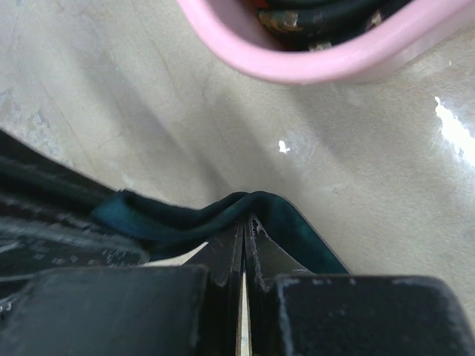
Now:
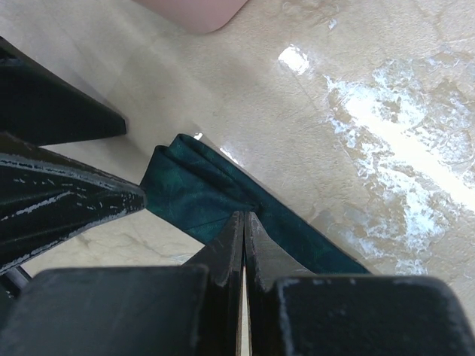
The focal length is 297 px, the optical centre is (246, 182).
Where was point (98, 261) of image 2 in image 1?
hidden
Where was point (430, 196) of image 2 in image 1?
out of view
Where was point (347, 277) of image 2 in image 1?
on the gripper
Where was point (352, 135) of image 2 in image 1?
out of view
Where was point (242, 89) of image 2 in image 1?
[387, 168]
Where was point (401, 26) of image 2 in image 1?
out of view
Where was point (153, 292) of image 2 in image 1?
on the gripper
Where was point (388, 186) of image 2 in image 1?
out of view
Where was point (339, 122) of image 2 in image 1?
out of view
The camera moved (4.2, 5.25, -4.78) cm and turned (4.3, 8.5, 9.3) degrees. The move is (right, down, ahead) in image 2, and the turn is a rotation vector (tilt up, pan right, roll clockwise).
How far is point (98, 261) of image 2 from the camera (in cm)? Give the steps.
Same point in image 1: hidden, so can't triangulate
Depth by eye ~ 23.1 cm
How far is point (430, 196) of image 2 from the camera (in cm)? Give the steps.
Same point in image 1: out of view, so can't triangulate
Depth by eye ~ 16.1 cm
